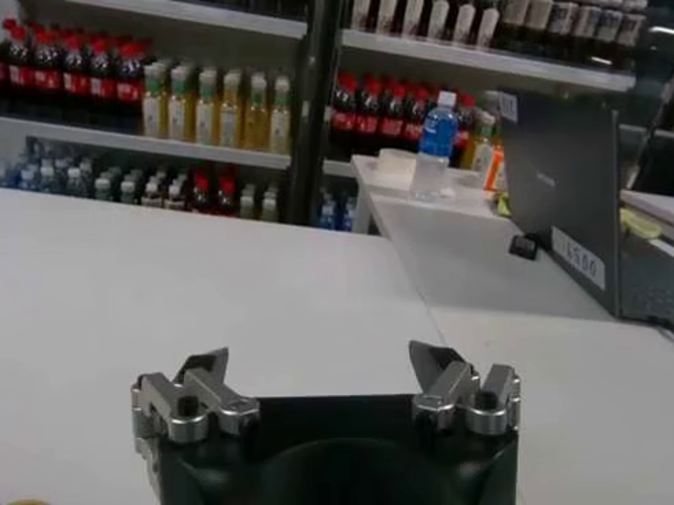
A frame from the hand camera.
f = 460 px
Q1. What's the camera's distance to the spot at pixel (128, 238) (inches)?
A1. Around 21.1 in

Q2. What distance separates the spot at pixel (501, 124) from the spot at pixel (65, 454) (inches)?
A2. Around 30.4 in

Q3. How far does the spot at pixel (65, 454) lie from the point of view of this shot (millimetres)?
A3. Around 265 mm

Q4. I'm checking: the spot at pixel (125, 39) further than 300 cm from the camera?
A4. Nope

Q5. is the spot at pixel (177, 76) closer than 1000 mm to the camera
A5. Nope

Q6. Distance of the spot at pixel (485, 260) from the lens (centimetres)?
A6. Around 67.8 cm

